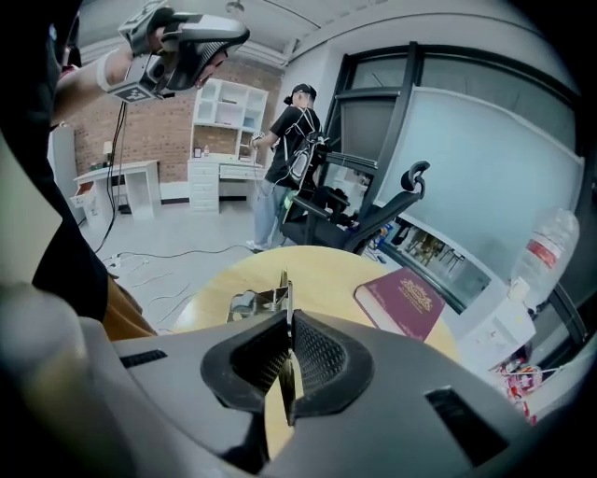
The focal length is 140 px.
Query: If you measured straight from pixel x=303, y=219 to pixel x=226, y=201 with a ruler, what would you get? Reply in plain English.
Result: As the crow flies, pixel x=303, y=219 to pixel x=226, y=201 is 1810 mm.
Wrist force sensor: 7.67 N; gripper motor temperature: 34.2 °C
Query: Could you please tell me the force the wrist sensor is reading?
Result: It reads 7.67 N.
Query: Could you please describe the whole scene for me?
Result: This is a wide, fisheye view of a bright room with a brick wall, white furniture and tall dark-framed windows. A person in a black top and cap stands near an office chair, while another person's arm with a device on the hand reaches in at the upper left. In front of the gripper is a round, light wood surface with a book on it.
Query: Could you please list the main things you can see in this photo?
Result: I can see a round wooden table, a dark red book, a black office chair, white desks and shelves, a large plastic bottle, big windows and people wearing equipment.
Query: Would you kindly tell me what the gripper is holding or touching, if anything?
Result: A thin, shiny metallic object standing upright appears to be between the gripper's jaws.
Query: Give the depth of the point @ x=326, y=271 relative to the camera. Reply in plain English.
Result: The estimated depth of the point @ x=326, y=271 from the camera is 320 mm.
